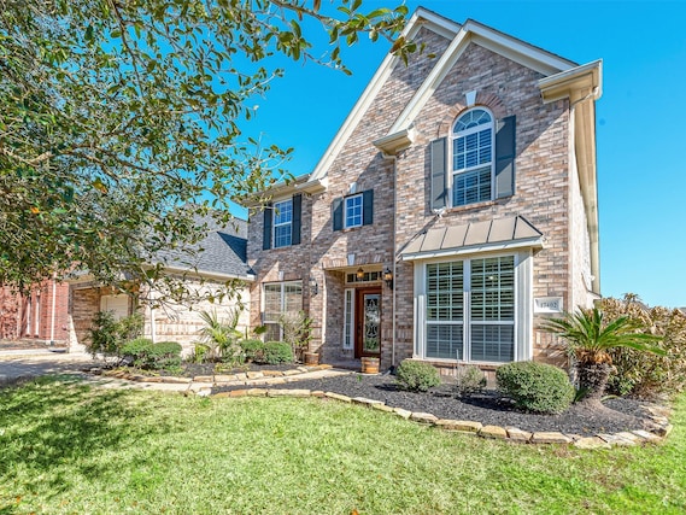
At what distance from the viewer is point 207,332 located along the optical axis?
40.2 ft

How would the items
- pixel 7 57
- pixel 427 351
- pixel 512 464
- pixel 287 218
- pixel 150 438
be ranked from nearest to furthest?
pixel 7 57
pixel 512 464
pixel 150 438
pixel 427 351
pixel 287 218

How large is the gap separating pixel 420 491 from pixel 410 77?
37.6ft

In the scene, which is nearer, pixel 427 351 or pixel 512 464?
pixel 512 464

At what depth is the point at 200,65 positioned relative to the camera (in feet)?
13.7

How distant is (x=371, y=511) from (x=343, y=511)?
0.86ft

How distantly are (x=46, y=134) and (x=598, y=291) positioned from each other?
19.2 metres

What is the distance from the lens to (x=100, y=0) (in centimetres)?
337

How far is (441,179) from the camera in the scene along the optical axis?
9.91 m

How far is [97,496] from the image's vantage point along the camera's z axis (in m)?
3.82

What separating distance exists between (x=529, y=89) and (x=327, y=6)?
743 cm

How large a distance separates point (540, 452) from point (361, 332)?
8785 mm

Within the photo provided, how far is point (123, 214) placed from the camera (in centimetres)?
447

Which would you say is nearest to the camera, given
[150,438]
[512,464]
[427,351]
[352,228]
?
[512,464]

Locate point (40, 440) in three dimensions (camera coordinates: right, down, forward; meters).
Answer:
(-4.17, 2.52, 5.37)

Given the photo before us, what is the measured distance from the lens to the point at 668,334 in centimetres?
840

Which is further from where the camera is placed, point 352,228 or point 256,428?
point 352,228

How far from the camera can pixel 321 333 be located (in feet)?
42.0

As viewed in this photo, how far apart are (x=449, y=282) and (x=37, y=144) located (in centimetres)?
801

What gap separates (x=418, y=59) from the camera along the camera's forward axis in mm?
11786

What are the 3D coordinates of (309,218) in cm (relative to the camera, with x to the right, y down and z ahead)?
(-120, -138, 1384)

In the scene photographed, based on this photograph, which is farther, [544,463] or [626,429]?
[626,429]

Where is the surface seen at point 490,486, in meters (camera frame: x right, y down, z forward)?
(1.50, 2.34, 3.93)
